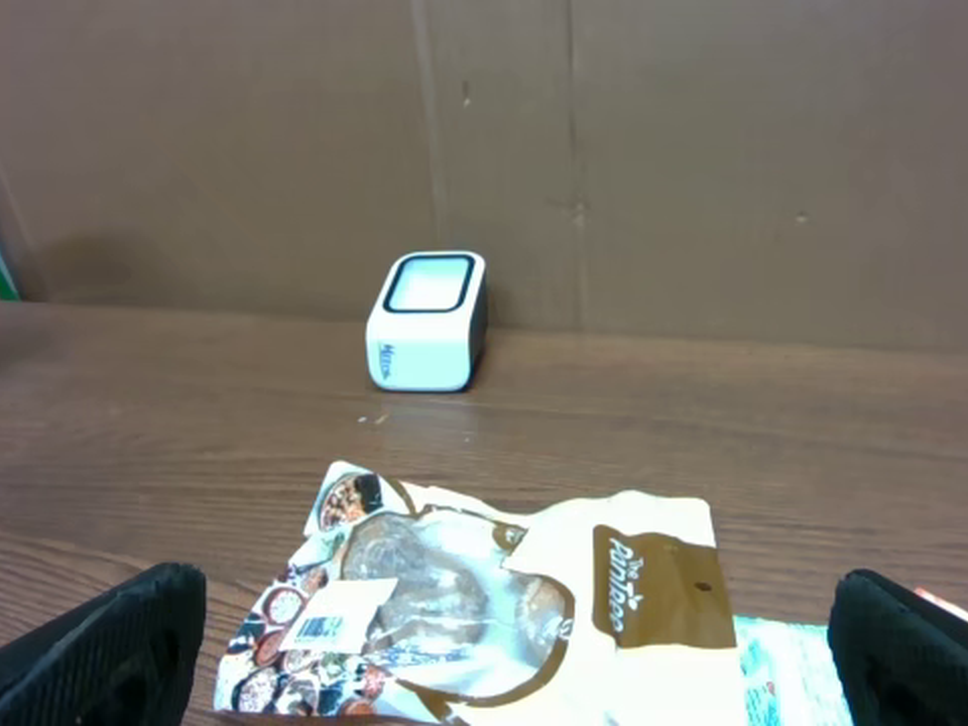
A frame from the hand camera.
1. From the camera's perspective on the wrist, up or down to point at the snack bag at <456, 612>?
down
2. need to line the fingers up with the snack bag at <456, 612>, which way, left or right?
left
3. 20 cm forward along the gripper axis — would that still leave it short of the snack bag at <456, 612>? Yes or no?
No
